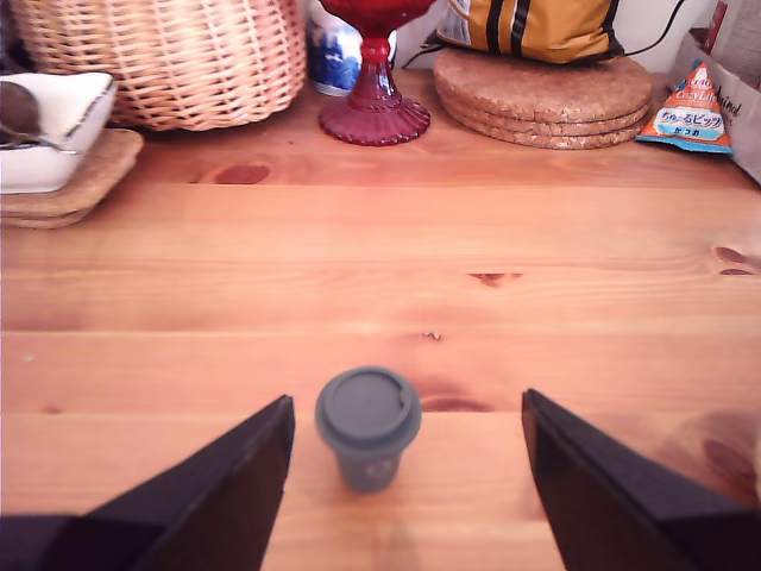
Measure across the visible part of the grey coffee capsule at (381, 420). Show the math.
Actual size ≈ 3.4 cm
Edge pixels: (330, 447), (420, 401)
Size in the image = √((420 − 330)² + (447 − 401)²) = 101 px
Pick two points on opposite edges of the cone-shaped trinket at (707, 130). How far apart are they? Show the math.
Actual size ≈ 5.9 cm
Edge pixels: (667, 99), (731, 149)
Size in the image = √((731 − 667)² + (149 − 99)²) = 81 px
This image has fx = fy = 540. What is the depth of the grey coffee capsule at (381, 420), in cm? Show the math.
Distance = focal length × actual size ÷ size in the image = 540 × 3.4 ÷ 101 = 18.2 cm
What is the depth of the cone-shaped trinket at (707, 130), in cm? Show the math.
Distance = focal length × actual size ÷ size in the image = 540 × 5.9 ÷ 81 = 39.3 cm
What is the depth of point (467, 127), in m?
0.436
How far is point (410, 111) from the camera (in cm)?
43.3
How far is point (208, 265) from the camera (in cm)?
29.7
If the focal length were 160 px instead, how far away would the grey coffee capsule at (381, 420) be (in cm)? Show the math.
Distance = focal length × actual size ÷ size in the image = 160 × 3.4 ÷ 101 = 5.4 cm
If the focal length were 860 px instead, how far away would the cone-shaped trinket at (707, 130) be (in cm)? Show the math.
Distance = focal length × actual size ÷ size in the image = 860 × 5.9 ÷ 81 = 62.6 cm
